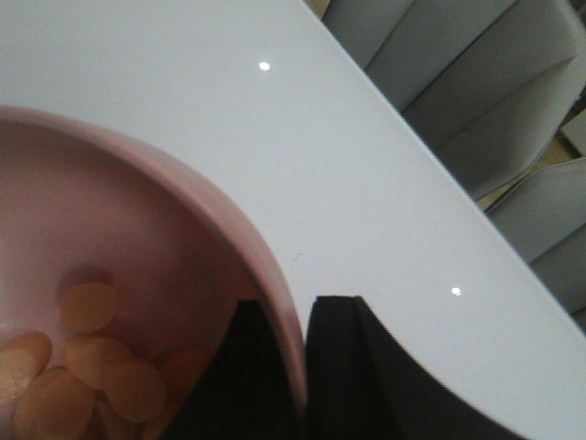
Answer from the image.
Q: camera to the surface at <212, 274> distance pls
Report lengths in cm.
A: Depth: 15.0 centimeters.
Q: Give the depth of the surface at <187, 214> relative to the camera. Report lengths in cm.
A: Roughly 14.1 centimeters.
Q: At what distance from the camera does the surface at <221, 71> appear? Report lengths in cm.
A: Estimated at 52.0 centimeters.
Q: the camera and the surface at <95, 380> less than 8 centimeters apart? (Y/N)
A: N
